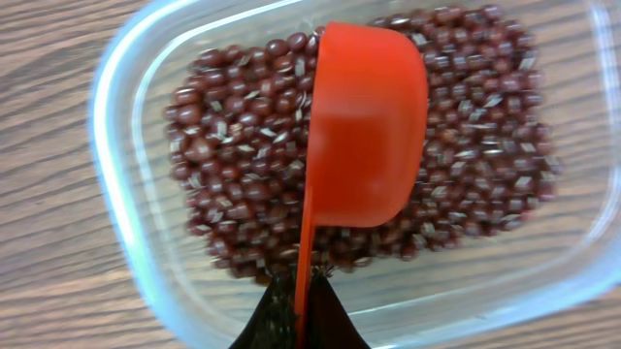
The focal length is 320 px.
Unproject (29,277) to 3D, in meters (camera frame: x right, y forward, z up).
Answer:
(-0.153, 0.172, -0.058)

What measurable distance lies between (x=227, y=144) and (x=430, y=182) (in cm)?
7.8

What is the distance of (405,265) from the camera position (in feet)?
0.547

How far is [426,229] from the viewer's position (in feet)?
0.401

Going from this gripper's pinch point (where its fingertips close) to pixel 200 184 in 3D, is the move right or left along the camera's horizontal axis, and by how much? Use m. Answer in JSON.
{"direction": "left", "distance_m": 0.039}

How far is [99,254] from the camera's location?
169 mm

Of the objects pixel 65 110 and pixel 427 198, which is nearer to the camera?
pixel 427 198

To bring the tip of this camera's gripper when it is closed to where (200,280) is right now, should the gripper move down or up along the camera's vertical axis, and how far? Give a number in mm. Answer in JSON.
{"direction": "down", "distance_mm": 23}

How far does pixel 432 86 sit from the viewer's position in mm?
119

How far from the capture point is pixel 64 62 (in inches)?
6.17

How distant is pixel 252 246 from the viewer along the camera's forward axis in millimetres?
118

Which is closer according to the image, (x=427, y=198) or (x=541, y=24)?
(x=427, y=198)

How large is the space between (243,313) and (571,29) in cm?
22.0

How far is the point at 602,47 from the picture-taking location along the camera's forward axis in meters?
0.151

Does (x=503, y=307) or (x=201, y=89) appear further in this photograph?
(x=503, y=307)

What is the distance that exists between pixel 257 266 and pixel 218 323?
0.078 m

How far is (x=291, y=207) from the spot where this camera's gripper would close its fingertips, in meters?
0.032

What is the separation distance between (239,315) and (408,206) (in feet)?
0.369

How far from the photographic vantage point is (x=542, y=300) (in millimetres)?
168

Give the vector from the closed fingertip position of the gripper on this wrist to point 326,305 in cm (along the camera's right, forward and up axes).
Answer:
(0.4, -2.6, 0.6)

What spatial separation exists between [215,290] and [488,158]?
0.482 feet

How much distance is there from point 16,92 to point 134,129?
6.2 centimetres

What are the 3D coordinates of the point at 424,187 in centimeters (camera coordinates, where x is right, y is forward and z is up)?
(4.5, 12.1, -0.6)

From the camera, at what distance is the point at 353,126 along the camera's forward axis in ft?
0.288

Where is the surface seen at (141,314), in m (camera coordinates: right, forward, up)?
(-0.093, 0.173, -0.079)
